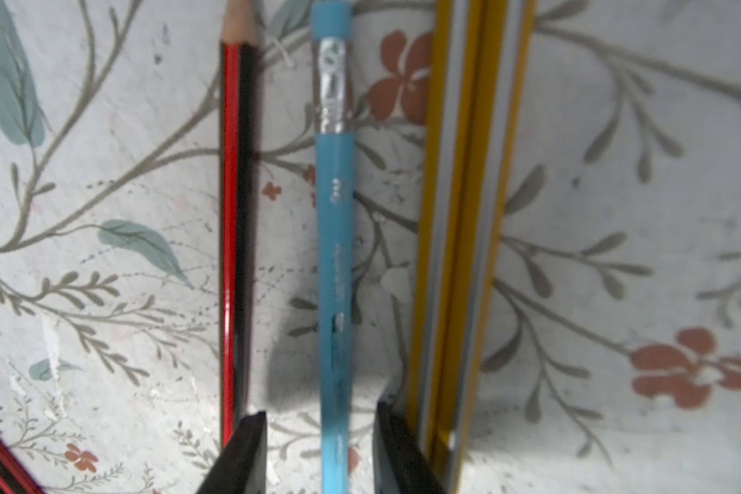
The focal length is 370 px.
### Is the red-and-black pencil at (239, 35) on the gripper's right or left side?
My answer: left.

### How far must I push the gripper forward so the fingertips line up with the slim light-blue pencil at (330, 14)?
0.3 inches or so.

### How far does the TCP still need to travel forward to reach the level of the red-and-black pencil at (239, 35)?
The red-and-black pencil at (239, 35): 0.5 inches.

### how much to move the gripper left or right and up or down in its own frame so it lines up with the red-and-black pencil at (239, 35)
The gripper should go 0.7 inches to the left and 3.4 inches up.

